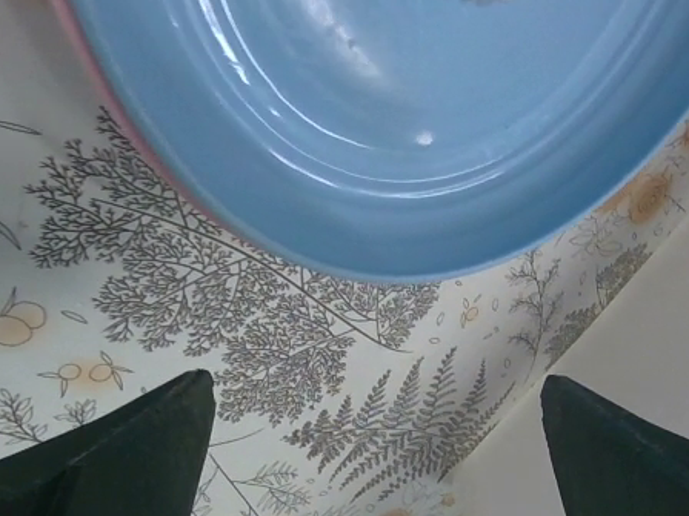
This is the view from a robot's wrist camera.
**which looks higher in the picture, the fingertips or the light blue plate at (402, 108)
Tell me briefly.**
The light blue plate at (402, 108) is higher in the picture.

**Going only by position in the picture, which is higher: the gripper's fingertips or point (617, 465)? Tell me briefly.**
The gripper's fingertips are higher in the picture.

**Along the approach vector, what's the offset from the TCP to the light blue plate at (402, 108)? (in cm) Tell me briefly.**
7.1 cm along the approach axis.

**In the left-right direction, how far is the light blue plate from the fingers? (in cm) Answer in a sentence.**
I'd say 0.7 cm to the right.

